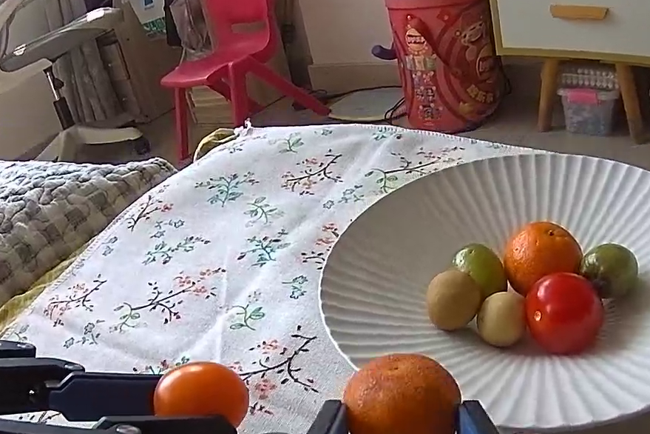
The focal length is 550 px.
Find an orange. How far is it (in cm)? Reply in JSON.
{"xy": [543, 258], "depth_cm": 26.6}
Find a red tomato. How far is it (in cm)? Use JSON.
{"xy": [563, 313], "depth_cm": 23.9}
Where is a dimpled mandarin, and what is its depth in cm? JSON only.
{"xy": [402, 407], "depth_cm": 13.3}
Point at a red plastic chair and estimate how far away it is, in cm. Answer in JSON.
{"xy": [232, 28], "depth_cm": 144.6}
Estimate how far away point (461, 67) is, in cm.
122.6
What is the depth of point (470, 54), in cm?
121.1
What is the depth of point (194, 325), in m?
0.324
